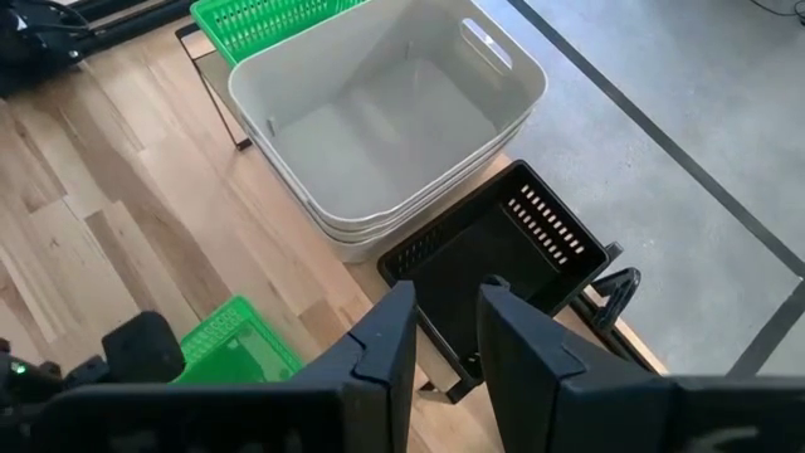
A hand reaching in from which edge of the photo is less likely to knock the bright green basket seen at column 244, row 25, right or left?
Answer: right
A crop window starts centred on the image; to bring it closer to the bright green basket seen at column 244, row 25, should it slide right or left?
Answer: left
